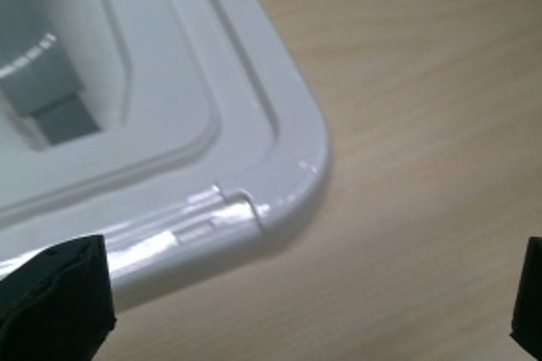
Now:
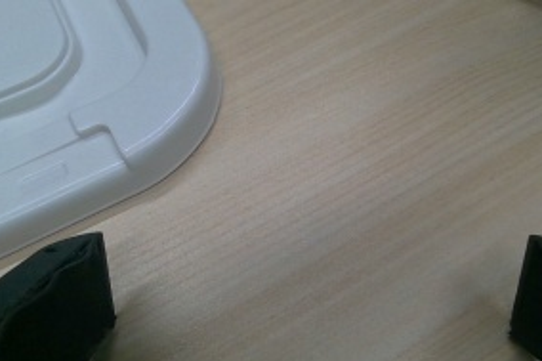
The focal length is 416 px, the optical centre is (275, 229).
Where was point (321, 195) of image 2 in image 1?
[411, 270]
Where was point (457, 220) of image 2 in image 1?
hidden
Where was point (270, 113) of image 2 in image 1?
[371, 191]
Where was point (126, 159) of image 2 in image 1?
[262, 226]
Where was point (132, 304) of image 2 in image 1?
[253, 343]
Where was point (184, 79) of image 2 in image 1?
[308, 160]
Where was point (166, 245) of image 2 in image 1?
[282, 297]
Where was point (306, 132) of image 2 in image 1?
[401, 212]
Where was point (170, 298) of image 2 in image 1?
[284, 343]
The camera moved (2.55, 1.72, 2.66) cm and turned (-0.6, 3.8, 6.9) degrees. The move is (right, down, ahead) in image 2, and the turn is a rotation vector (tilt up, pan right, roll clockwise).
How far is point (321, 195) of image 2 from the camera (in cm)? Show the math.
Match in image 1: (411, 270)
Lens distortion: small
Without the rotation = (411, 270) rotated by (0.6, -3.8, -6.9) degrees = (385, 250)
Parallax in x = 385 - 321 = 64 px
Pixels from centre = 385 - 275 = 110 px
Depth = (focal length * move right - pixels from centre * move ahead) / parallax = (416 * 2.55 - 110 * 2.66) / 64 = (1060.8 - 292.6) / 64 = 768.2 / 64 = 12.0 cm
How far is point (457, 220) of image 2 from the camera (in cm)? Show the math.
Match in image 1: hidden, so can't triangulate
Estimated depth: about 11.8 cm
